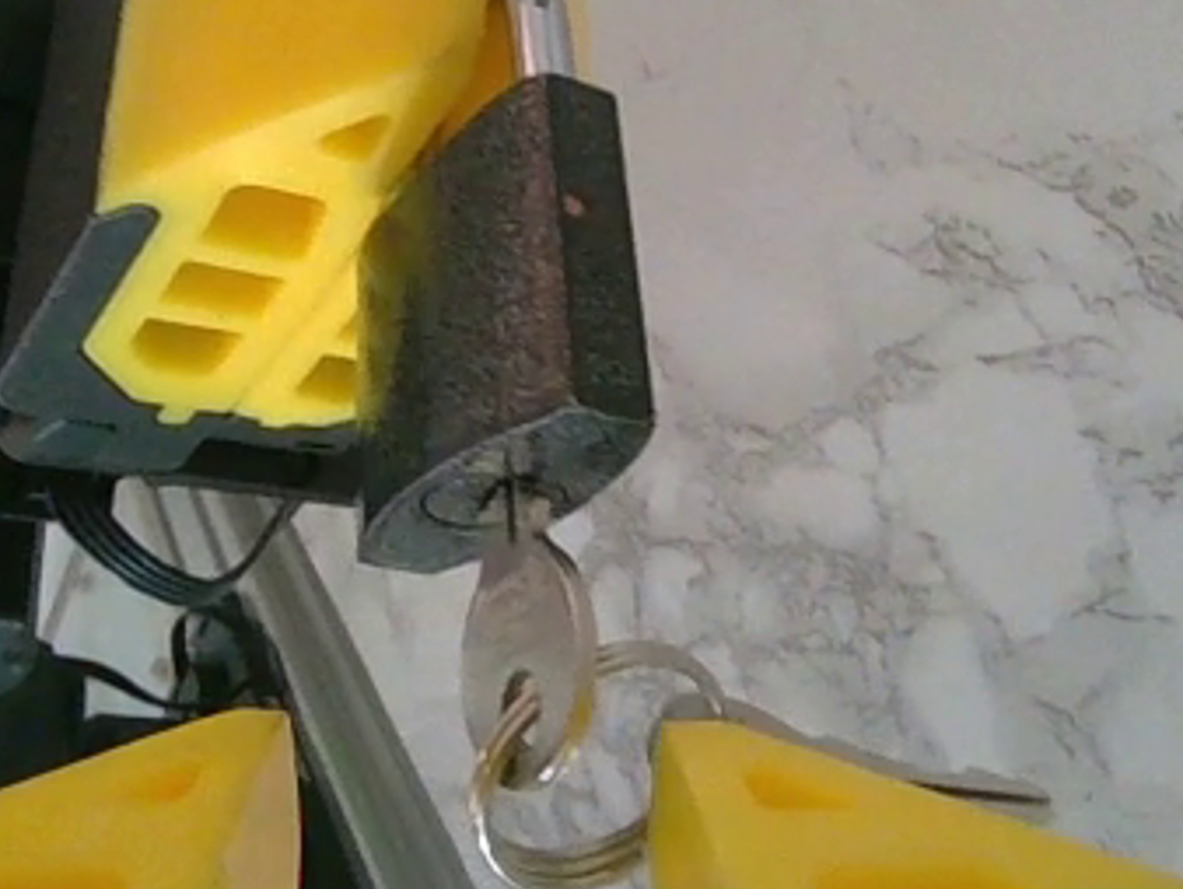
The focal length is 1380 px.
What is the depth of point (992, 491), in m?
0.26
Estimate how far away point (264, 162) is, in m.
0.12
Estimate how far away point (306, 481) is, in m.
0.18
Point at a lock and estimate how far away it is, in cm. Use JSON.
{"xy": [502, 309], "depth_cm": 9.7}
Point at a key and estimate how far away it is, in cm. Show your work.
Position in the image: (530, 628)
Opposite edges: (530, 519), (530, 789)
Size in pixels = 789 − 519 = 270 px
Real size ≈ 1.8 cm
Distance from the camera = focal length × real size ÷ size in pixels = 1380 × 1.8 ÷ 270 = 9.2 cm
